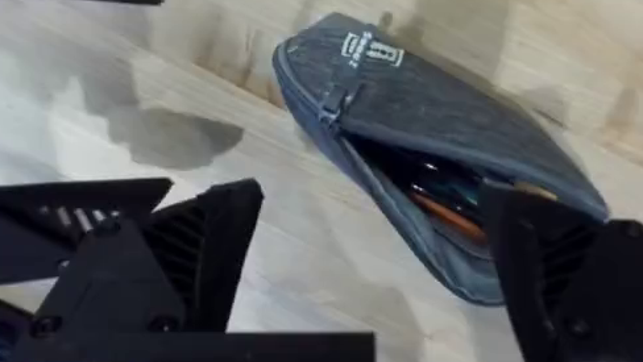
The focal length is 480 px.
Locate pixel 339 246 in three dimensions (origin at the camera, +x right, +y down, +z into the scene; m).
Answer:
(0.015, 0.054, 0.398)

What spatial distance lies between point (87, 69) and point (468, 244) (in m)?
0.31

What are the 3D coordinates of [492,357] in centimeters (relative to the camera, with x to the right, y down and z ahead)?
(14.8, 15.3, 41.2)

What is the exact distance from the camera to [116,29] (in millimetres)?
363

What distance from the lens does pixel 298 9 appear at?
0.33 metres

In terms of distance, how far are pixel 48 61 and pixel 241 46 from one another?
0.500 feet

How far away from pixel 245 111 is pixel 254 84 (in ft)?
0.07

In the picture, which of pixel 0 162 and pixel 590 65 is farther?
pixel 0 162

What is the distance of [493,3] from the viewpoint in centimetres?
30.9

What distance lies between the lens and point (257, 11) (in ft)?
1.11

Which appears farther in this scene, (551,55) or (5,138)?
(5,138)

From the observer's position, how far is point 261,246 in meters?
0.41

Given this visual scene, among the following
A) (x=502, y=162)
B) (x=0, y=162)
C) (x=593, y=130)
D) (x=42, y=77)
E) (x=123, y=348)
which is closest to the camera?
(x=123, y=348)

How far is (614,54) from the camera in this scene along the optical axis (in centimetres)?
30.6

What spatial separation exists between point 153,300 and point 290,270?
0.975 feet

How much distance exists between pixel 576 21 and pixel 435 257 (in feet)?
0.60

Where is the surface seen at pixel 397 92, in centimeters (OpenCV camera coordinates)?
(4.4, -5.2, 27.7)

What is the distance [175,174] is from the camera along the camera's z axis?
0.40 meters

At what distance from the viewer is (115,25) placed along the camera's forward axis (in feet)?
1.19

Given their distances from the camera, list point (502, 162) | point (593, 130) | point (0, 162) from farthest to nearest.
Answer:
1. point (0, 162)
2. point (593, 130)
3. point (502, 162)

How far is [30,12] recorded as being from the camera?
0.37m

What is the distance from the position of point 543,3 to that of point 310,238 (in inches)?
9.73

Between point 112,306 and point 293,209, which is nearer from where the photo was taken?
point 112,306
